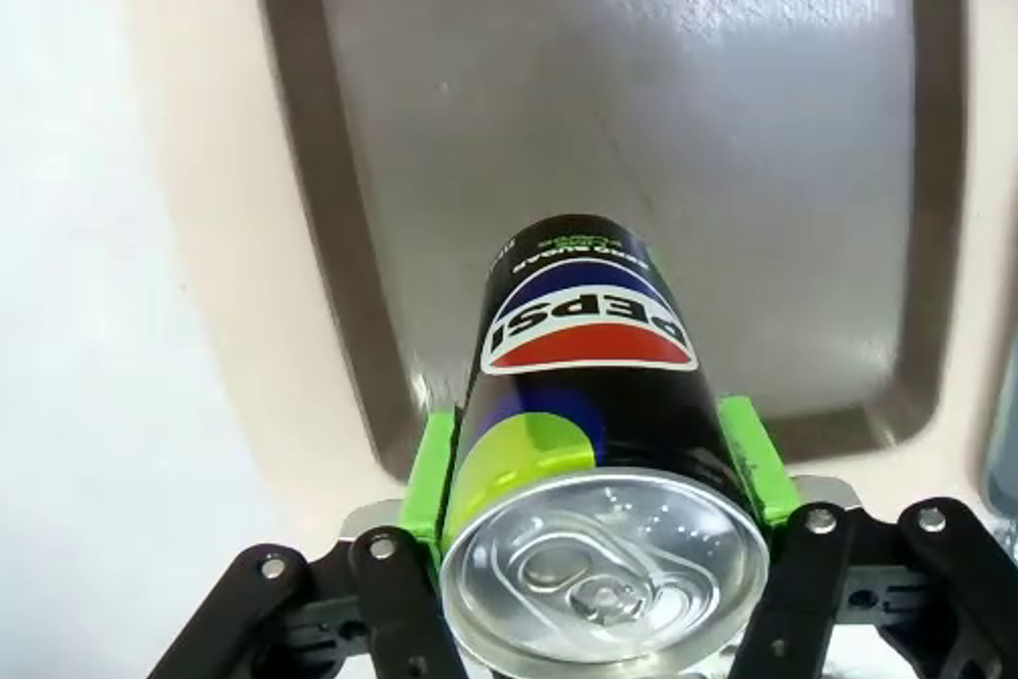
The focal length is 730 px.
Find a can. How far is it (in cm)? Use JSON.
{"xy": [604, 546], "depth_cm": 10.3}
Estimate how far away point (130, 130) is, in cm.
31.1
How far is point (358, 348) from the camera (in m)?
0.331
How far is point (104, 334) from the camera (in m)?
0.362
